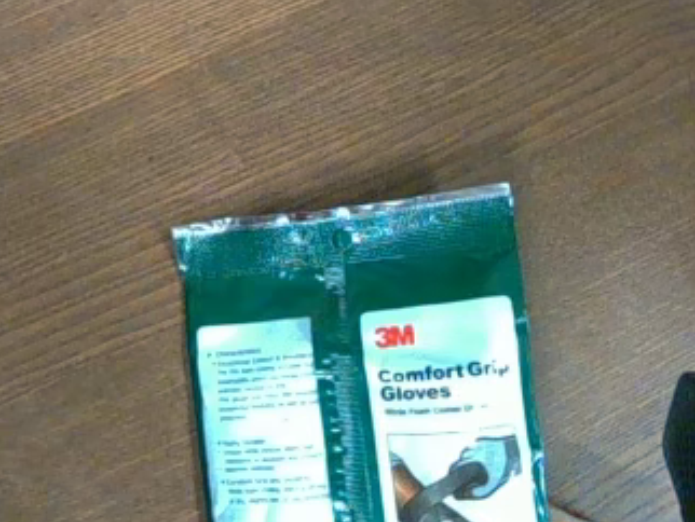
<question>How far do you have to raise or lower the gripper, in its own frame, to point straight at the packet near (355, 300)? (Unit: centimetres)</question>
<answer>10.0 cm down</answer>
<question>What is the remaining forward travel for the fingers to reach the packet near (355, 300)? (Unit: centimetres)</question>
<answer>16.1 cm</answer>
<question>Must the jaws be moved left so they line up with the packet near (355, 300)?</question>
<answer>No</answer>
